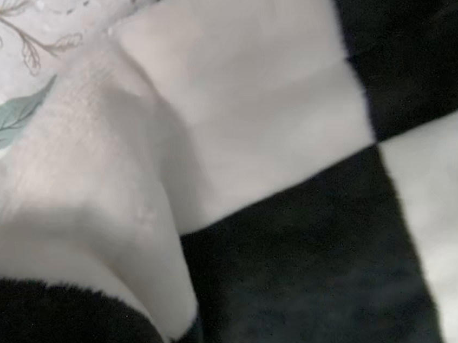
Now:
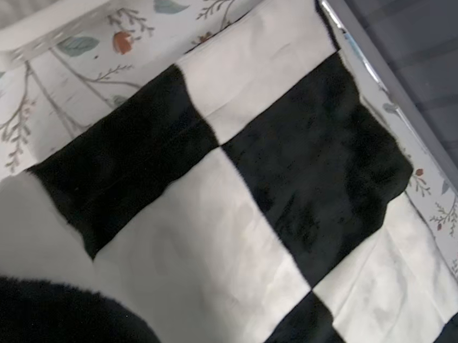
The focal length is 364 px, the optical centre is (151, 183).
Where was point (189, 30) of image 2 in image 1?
out of view
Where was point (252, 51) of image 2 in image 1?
out of view
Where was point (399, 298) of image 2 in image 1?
out of view
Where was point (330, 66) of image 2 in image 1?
out of view
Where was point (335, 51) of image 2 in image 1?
out of view
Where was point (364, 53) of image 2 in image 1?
out of view
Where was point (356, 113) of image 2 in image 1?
out of view
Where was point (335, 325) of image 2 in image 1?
out of view
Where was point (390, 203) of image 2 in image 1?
out of view
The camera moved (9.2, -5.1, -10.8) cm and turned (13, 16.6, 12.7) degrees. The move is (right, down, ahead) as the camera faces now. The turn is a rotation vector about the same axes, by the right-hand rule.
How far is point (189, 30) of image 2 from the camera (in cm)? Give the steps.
In image 1: out of view, so can't triangulate
Depth by eye ≈ 30.1 cm
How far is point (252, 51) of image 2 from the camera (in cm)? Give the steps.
In image 1: out of view, so can't triangulate
Depth by eye ≈ 31.3 cm
